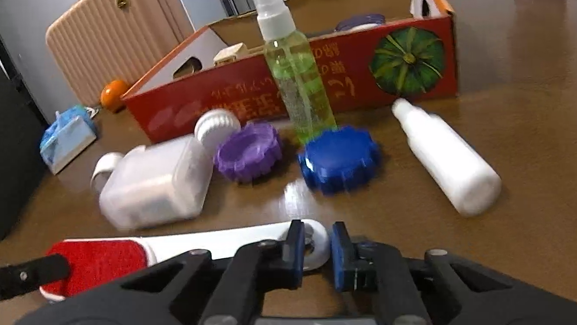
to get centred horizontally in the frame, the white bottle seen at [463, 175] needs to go left.
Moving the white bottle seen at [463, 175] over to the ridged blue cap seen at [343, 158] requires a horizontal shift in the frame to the left.
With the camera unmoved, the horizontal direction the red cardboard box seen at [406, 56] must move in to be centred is left.
